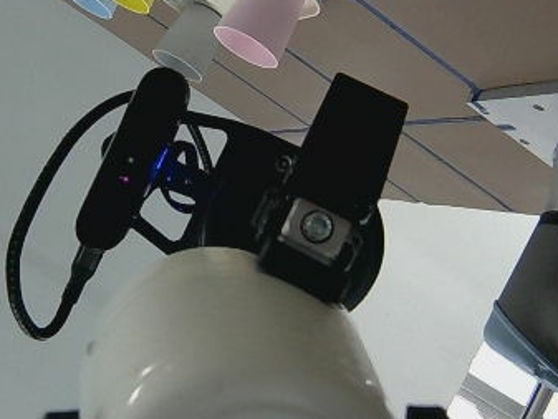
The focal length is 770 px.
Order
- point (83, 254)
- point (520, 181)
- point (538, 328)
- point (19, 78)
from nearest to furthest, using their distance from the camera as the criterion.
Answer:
point (83, 254), point (538, 328), point (520, 181), point (19, 78)

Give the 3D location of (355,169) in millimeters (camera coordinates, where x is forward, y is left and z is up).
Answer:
(235, -23, 12)

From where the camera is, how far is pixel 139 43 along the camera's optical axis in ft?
4.313

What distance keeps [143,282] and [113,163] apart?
148 millimetres

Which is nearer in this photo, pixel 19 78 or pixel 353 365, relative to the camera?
pixel 353 365

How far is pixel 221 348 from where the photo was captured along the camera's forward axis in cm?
14.1

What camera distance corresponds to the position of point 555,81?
0.732 metres

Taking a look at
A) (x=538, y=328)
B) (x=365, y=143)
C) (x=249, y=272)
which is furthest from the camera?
(x=538, y=328)

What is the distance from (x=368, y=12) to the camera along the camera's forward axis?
783 mm

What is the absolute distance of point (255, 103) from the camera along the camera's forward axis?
4.322 ft

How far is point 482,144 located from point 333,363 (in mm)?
871

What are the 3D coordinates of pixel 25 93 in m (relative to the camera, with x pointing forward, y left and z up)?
(2.413, 0.820, 0.375)

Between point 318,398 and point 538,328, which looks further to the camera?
point 538,328

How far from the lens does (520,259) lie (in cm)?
76.4

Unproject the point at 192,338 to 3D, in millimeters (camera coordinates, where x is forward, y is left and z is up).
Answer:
(146, 16, -24)

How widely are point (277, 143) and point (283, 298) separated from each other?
0.145 meters

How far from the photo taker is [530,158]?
37.02 inches

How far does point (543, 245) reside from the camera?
29.04 inches

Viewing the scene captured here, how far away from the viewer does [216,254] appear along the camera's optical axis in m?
0.192

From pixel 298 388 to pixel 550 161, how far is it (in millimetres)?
809

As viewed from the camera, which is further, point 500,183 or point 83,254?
point 500,183

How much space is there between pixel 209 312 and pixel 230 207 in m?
0.150

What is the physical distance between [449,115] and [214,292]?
2.659 ft
